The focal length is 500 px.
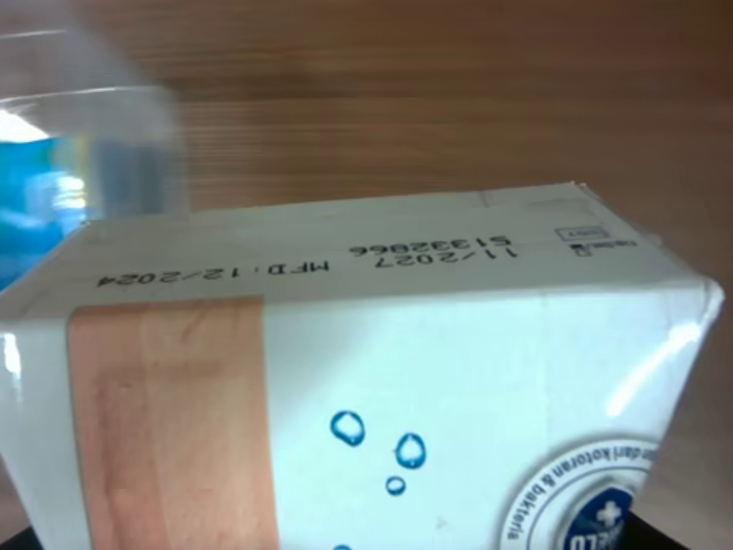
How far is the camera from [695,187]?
0.839 ft

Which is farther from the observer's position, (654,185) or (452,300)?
(654,185)

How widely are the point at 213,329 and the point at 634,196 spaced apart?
0.857 feet

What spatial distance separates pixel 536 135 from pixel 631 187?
0.183 feet

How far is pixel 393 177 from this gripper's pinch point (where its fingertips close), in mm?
191

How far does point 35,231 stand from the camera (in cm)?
23.9

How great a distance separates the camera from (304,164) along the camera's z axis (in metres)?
0.27

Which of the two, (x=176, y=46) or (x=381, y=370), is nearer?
(x=381, y=370)

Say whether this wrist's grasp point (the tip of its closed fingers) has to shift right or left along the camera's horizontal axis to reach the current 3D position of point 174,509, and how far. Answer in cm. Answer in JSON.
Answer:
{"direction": "left", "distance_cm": 2.0}

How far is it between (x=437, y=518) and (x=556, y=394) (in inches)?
0.82

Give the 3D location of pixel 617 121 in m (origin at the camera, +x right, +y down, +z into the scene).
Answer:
(0.128, -0.078, 0.254)

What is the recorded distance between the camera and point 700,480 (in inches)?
10.74

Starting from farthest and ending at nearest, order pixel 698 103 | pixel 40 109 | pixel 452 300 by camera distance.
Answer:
1. pixel 40 109
2. pixel 698 103
3. pixel 452 300

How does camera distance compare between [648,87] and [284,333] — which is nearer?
[284,333]

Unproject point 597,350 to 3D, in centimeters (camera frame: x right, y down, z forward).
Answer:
(2.5, 0.8, 5.4)

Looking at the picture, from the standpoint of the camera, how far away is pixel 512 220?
0.07m

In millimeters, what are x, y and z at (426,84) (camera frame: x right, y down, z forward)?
(31, -99, 258)

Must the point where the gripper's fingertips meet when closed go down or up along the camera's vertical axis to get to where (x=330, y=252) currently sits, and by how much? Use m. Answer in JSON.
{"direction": "up", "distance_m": 0.037}

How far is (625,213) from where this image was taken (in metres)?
0.26

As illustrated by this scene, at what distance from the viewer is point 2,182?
0.24 meters

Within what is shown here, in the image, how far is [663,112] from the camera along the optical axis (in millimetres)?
252

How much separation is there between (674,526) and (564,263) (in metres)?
0.30

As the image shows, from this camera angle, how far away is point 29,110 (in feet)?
0.89

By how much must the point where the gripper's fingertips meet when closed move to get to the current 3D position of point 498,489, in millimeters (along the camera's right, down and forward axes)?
(18, -9, -37)

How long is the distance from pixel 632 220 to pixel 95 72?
0.30 meters

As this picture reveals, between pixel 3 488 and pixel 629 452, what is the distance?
1.212 ft

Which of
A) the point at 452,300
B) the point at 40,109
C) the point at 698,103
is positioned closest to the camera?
the point at 452,300
